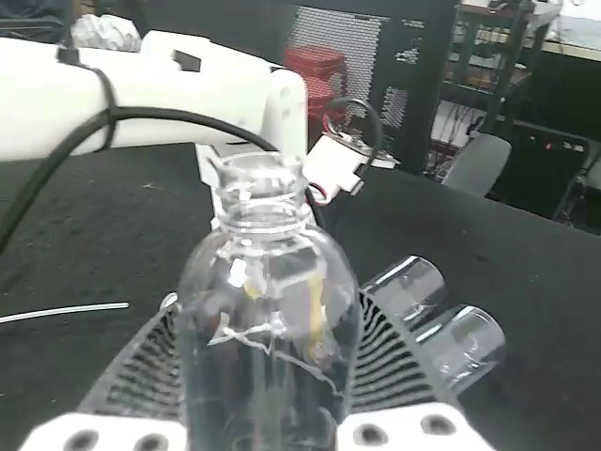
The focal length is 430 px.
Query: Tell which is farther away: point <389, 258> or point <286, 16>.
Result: point <286, 16>
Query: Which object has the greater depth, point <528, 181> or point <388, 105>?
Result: point <528, 181>
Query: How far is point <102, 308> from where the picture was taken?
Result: 0.290 m
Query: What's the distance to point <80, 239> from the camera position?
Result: 0.342 m
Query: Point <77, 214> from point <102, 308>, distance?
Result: 0.115 m
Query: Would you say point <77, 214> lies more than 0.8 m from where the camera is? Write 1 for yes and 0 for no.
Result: 0
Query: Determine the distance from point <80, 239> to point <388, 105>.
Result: 0.346 m
